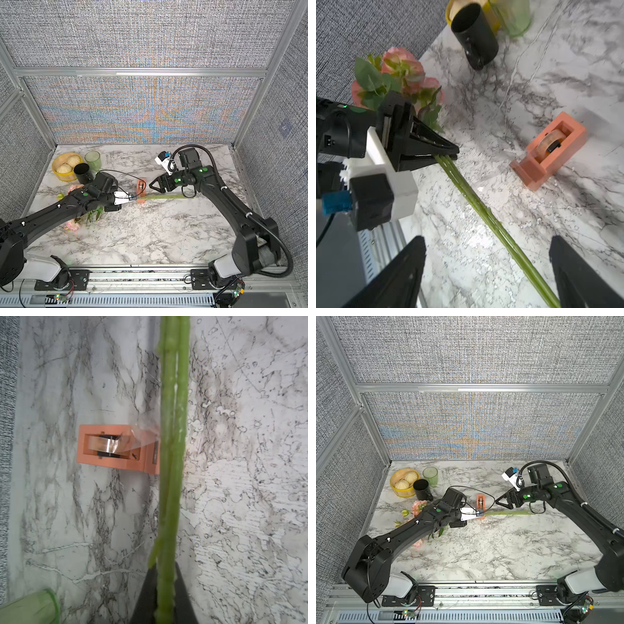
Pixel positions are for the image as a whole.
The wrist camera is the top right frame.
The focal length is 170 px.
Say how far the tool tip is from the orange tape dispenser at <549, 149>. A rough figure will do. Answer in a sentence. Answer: It measures 7 inches.
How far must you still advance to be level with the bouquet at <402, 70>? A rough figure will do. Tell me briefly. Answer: 11 inches ahead.
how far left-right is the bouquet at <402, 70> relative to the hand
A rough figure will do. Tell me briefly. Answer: 6 inches left to line up with the bouquet at <402, 70>.
